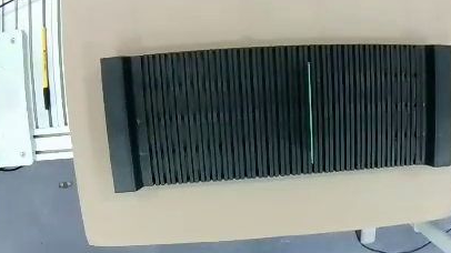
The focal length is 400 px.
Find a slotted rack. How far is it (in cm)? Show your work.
Pixel: (222, 115)
Edges: (275, 47), (286, 175)
Apparent span = sqrt((286 - 275)^2 + (175 - 47)^2) = 128 px
True span ≈ 17.8 cm
Distance from the camera = focal length * true span / apparent span = 400 * 17.8 / 128 = 55.6 cm
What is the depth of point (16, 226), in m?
1.479
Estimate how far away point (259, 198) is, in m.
0.580
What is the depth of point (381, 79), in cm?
54.0
